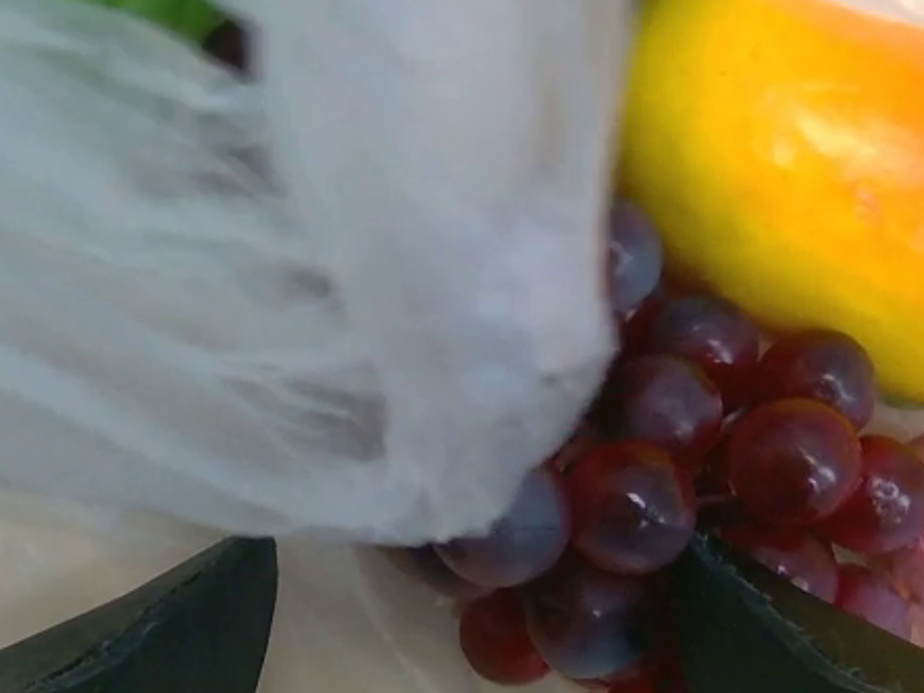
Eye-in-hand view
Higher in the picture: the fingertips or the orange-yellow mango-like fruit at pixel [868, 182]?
the orange-yellow mango-like fruit at pixel [868, 182]

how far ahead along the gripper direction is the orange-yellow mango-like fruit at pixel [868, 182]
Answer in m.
0.04 m

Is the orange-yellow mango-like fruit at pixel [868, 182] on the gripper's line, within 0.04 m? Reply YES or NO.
NO

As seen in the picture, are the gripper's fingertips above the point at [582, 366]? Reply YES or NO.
NO

